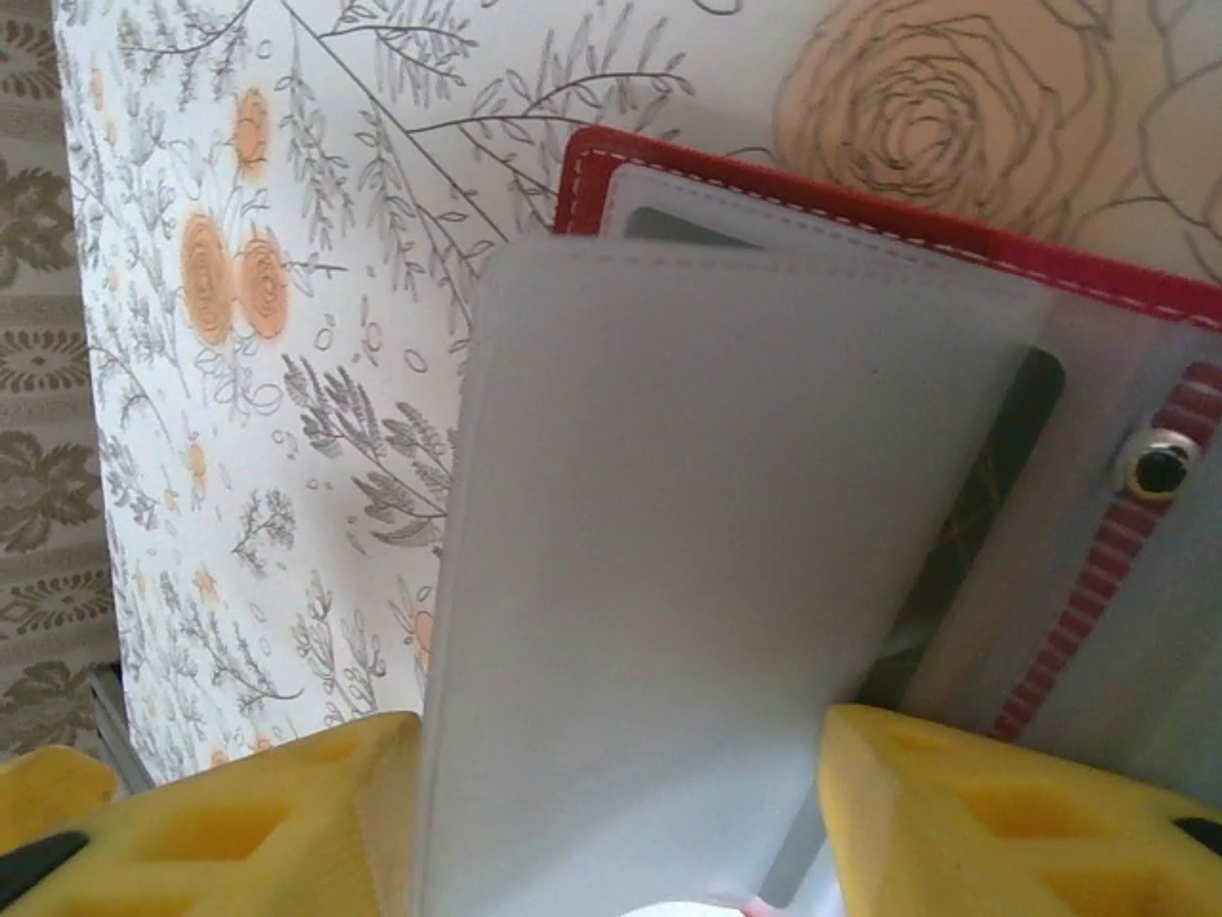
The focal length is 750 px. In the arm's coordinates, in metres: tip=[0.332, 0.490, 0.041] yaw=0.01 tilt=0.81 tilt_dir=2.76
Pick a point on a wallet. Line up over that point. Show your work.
Wallet: pixel (808, 447)
Going straight down, the gripper lands at: (626, 742)
Error right in the image ~ 0.022 m
Error up in the image ~ 0.039 m
Image right, in the arm's axes = (cos(yaw), sin(yaw)) = (cos(0.01), sin(0.01)) = (1.000, 0.010)
Image up, in the arm's axes = (-sin(yaw), cos(yaw)) = (-0.010, 1.000)
Move = error right * image right + error up * image up = 0.022 * (1.000, 0.010) + 0.039 * (-0.010, 1.000) = (0.022, 0.039) m
Goal = tip + move = (0.332, 0.490) + (0.022, 0.039) = (0.354, 0.529) m
Distance to move = sqrt(0.022**2 + 0.039**2) = 0.045 m
Lined up before the move (within 0.02 m)? 0.045 >= 0.02, so no
